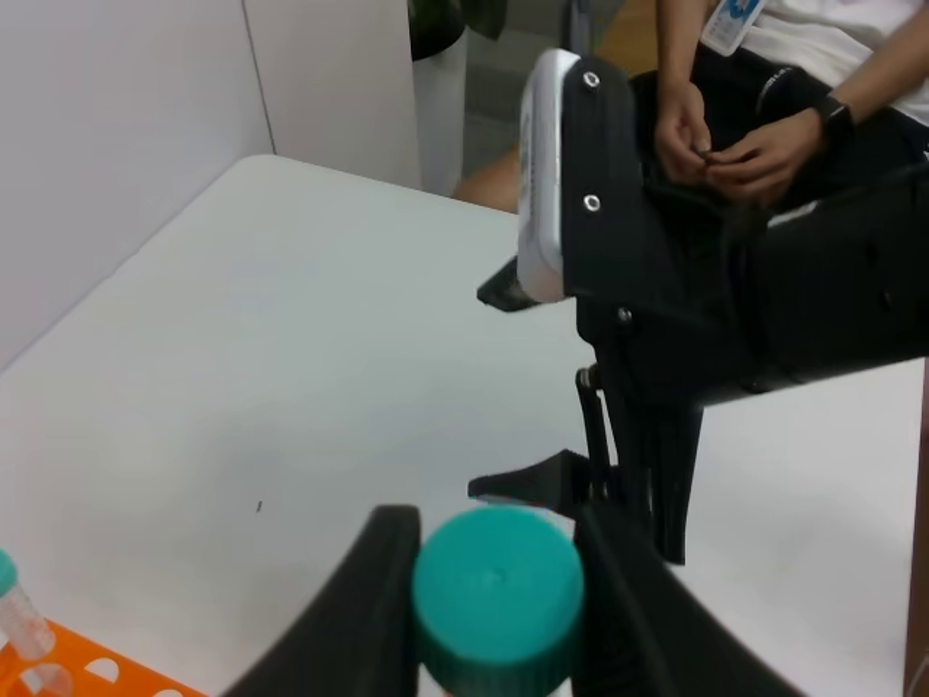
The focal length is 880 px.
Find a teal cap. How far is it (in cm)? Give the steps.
Position in the image: (498, 574)
Opposite edges: (412, 601), (582, 601)
Size in the image = 582 - 412 = 170 px
Physical size ≈ 1.9 cm
Distance from the camera = focal length · physical size / size in the image = 880 · 1.9 / 170 = 9.8 cm
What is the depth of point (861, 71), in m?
0.898
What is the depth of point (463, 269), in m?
0.681
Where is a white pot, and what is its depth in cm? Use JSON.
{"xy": [440, 73], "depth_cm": 124.2}
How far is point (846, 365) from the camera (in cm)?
24.1
